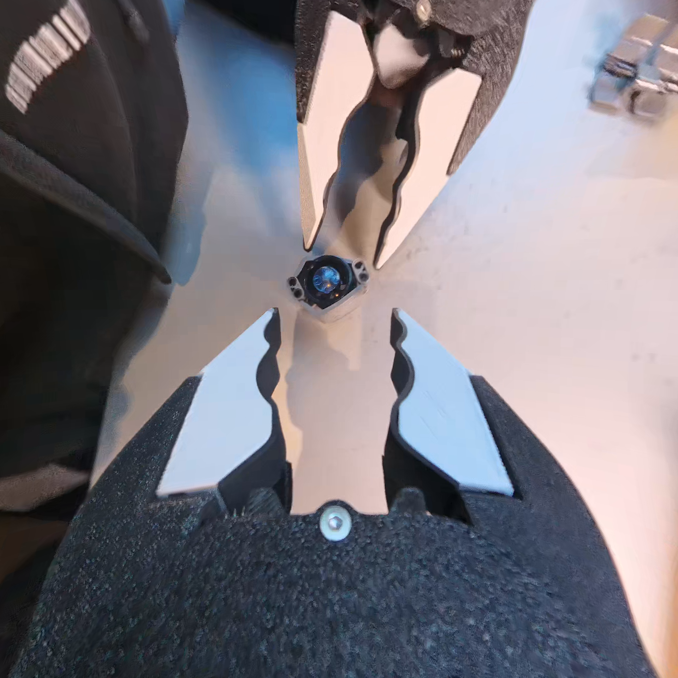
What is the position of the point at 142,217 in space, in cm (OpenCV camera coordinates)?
(-12.3, -7.6, 17.7)

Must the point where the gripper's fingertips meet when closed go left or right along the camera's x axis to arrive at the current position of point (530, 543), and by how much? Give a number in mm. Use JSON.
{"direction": "right", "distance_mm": 35}

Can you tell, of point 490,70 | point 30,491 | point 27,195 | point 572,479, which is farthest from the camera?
point 30,491

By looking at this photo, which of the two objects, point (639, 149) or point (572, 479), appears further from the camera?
point (639, 149)

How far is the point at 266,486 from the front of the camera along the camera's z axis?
73mm

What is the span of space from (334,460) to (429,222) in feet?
0.595

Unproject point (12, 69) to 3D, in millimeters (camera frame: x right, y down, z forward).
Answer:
(-112, -92, 97)

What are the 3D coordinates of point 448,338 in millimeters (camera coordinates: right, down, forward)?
(77, 0, 200)

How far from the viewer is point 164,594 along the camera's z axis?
1.69 inches

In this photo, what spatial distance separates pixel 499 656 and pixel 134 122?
242mm

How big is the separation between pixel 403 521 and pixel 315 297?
0.434ft

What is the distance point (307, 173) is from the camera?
151 mm

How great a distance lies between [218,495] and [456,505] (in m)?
0.052

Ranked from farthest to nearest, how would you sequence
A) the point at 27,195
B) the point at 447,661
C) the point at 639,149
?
1. the point at 639,149
2. the point at 27,195
3. the point at 447,661

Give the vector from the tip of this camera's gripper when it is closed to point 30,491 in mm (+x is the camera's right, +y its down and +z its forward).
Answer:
(-260, 143, 88)

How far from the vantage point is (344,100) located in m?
0.133

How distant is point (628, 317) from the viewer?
20.1cm

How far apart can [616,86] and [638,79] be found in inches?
0.57

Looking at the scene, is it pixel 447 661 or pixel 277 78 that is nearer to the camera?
pixel 447 661

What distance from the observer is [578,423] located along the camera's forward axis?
19.4cm

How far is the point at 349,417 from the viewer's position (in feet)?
0.636

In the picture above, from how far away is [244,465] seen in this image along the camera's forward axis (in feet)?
0.214

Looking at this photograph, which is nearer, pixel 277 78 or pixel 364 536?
pixel 364 536

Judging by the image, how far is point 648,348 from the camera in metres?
0.199

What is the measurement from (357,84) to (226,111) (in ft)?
0.449

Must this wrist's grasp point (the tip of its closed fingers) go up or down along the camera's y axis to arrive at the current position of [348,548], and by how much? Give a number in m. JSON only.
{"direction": "down", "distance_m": 0.051}

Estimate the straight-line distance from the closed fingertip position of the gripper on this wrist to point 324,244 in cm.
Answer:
7.6
